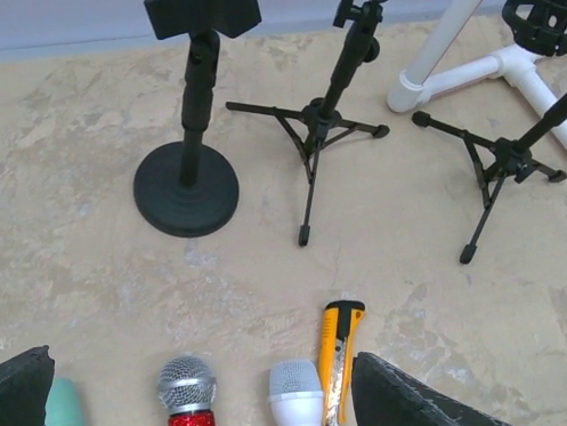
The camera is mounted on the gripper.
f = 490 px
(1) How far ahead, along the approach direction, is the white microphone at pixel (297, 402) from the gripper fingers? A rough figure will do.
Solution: Around 4 in forward.
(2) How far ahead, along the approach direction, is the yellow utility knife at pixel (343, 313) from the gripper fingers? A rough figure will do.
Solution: Around 8 in forward.
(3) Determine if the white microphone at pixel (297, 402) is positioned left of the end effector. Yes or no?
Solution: No
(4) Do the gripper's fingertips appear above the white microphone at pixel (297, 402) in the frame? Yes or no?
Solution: Yes.
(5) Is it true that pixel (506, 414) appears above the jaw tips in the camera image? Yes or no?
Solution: No.
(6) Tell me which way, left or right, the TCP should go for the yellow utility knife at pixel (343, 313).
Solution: Looks like right.
